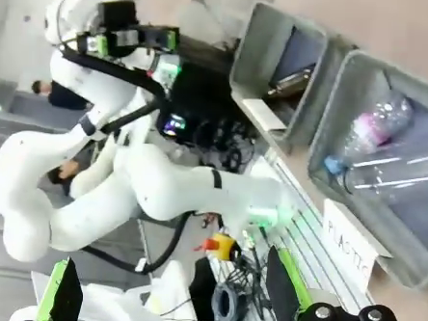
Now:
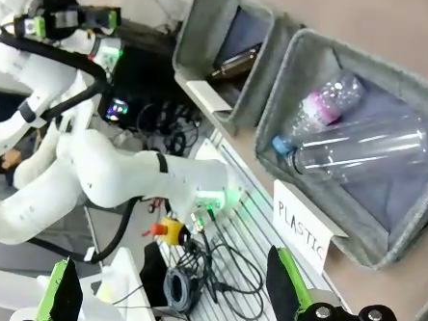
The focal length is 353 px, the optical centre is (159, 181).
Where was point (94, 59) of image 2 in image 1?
[153, 75]
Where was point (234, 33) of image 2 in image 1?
[289, 53]
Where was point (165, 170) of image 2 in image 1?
[219, 186]
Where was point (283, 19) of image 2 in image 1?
[336, 41]
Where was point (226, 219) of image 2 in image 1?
[277, 237]
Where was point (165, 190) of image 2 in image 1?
[218, 206]
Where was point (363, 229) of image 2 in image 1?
[408, 250]
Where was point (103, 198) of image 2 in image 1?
[158, 210]
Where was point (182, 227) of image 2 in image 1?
[234, 243]
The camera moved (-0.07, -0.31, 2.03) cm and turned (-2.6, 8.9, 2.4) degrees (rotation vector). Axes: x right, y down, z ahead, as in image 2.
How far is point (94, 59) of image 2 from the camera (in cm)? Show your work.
In image 1: (153, 75)
Lens distortion: too large to triangulate
Depth by eye ≈ 173.7 cm
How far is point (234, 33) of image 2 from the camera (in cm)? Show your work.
In image 1: (289, 53)
Lens distortion: too large to triangulate
Depth by eye ≈ 74.3 cm
